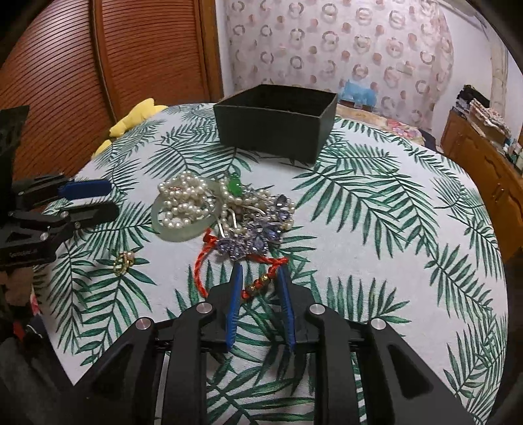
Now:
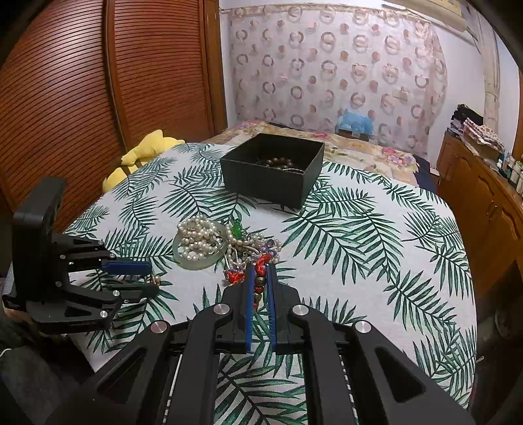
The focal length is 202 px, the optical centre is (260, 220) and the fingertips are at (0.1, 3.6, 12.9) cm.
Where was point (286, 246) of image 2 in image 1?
[300, 207]
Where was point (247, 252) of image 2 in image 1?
[249, 214]
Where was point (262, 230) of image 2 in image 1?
[269, 187]
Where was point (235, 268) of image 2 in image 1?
[232, 237]
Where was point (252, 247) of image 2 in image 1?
[255, 208]
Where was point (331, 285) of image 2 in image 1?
[364, 260]
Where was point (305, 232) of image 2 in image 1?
[324, 190]
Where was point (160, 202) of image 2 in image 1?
[143, 164]
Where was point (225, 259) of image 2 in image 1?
[218, 225]
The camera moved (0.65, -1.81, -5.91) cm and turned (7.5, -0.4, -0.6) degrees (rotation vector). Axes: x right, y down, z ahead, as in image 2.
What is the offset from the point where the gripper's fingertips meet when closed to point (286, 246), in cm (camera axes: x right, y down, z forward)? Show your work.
Same point in image 1: (300, 207)
Lens distortion: too large to triangulate
Estimated depth ≈ 23.1 cm
Right of the camera = (x − centre x) × depth / focal length = (286 − 260) × 23.1 / 202 = 3.0 cm
Down from the camera = (y − centre y) × depth / focal length = (246 − 220) × 23.1 / 202 = 3.0 cm
From the fingertips = (right, down, depth) − fingertips = (3.0, 3.0, 23.1) − (0.1, 3.6, 12.9) = (2.9, -0.6, 10.2) cm
Between the fingers? no
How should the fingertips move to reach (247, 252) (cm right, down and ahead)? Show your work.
Same point in image 1: (249, 214)
Lens distortion: small
With the camera's turn undone = (249, 214) rotated by (-7.5, 0.4, 0.6) degrees = (250, 240)
Disparity in y = 240 − 252 = -12 px
Pixels from centre = 240 − 220 = 20 px
Depth = (focal length × move down − pixels from centre × move ahead) / disparity = (202 × (-1.81) − 20 × (-5.91)) / (-12) = (-365.62 − (-118.2)) / (-12) = -247.42 / (-12) = 20.6 cm
Right of the camera = (x − centre x) × depth / focal length = (247 − 260) × 20.6 / 202 = -1.3 cm
Down from the camera = (y − centre y) × depth / focal length = (252 − 220) × 20.6 / 202 = 3.3 cm
From the fingertips = (right, down, depth) − fingertips = (-1.3, 3.3, 20.6) − (0.1, 3.6, 12.9) = (-1.4, -0.3, 7.7) cm
Between the fingers? no
